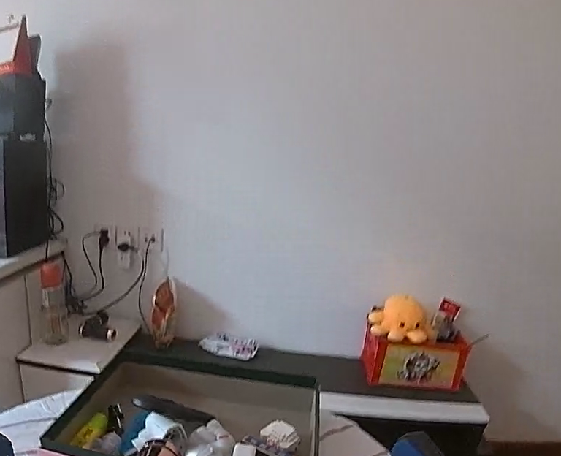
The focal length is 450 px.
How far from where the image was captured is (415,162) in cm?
145.8

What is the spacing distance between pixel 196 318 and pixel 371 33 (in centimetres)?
115.8

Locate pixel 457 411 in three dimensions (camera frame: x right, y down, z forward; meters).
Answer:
(0.550, 0.514, 1.194)

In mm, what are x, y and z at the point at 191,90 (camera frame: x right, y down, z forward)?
(-277, -463, 1437)

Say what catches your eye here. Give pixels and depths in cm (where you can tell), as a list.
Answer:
- dark flat case [174,409]: 45.3 cm
- yellow plush octopus [405,316]: 131.8 cm
- yellow tube [90,431]: 44.1 cm
- low dark cabinet [313,368]

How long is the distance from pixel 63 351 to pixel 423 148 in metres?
1.33

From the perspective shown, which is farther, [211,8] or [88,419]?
[211,8]

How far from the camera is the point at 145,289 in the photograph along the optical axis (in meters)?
1.51

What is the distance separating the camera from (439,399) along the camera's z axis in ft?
4.14

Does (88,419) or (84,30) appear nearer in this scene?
(88,419)

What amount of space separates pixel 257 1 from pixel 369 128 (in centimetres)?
56.6

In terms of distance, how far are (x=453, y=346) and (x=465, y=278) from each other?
292mm

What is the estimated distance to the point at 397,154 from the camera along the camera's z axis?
1.46 m

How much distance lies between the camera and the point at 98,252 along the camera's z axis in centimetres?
148.9

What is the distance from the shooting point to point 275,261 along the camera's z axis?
1.50m

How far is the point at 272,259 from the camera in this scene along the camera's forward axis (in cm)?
149.6

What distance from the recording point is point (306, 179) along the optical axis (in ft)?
4.82
